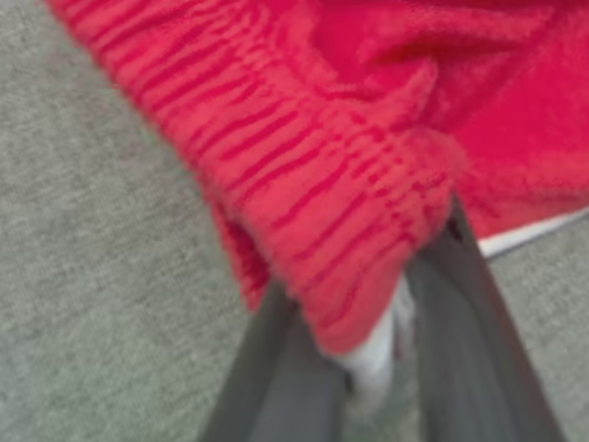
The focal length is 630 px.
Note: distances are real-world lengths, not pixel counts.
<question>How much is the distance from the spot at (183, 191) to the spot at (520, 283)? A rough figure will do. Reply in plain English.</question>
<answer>Straight-line distance, the spot at (183, 191) to the spot at (520, 283): 6 cm.</answer>
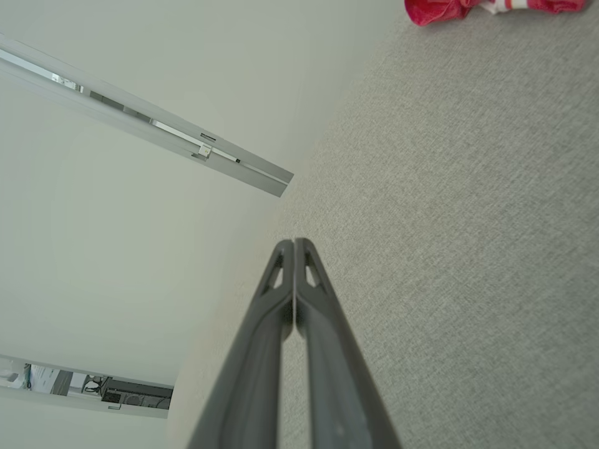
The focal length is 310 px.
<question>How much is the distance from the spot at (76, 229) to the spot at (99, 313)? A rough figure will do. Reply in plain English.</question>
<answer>Straight-line distance, the spot at (76, 229) to the spot at (99, 313): 33 cm.</answer>
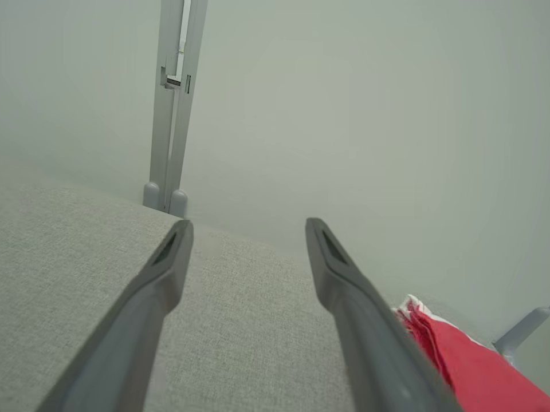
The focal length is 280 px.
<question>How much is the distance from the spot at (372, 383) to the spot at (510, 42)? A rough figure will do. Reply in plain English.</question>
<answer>Straight-line distance, the spot at (372, 383) to the spot at (510, 42): 65 cm.</answer>
